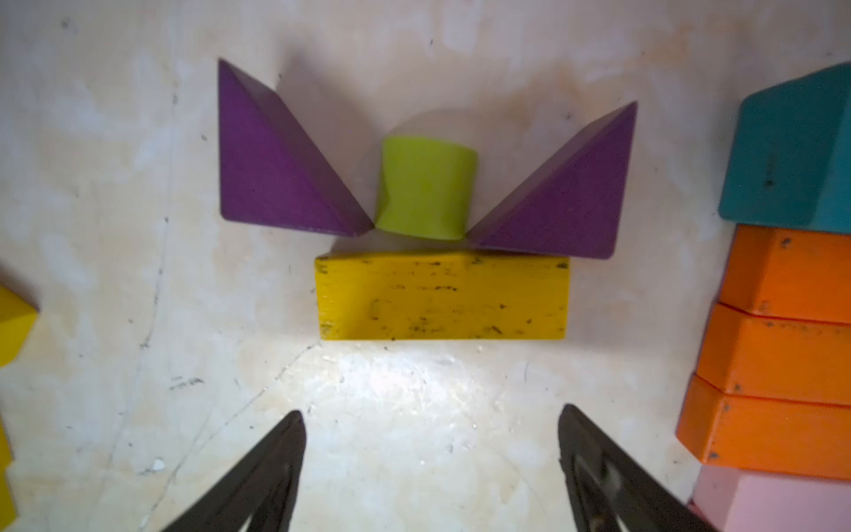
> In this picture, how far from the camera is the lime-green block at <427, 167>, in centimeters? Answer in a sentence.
Seen from the camera, the lime-green block at <427, 167> lies at a depth of 10 centimeters.
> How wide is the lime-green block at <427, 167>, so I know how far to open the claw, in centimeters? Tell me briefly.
The lime-green block at <427, 167> is approximately 3 centimeters in width.
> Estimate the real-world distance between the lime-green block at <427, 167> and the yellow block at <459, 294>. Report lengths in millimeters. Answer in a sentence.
Measured point to point, the lime-green block at <427, 167> and the yellow block at <459, 294> are 43 millimeters apart.
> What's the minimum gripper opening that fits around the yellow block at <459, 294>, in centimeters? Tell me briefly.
Width-wise, the yellow block at <459, 294> comes in at 3 centimeters.
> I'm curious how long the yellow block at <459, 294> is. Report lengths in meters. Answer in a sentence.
From one end to the other, the yellow block at <459, 294> is roughly 0.09 meters.
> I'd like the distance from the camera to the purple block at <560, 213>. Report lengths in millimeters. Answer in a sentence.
The camera sees the purple block at <560, 213> at a depth of 91 millimeters.
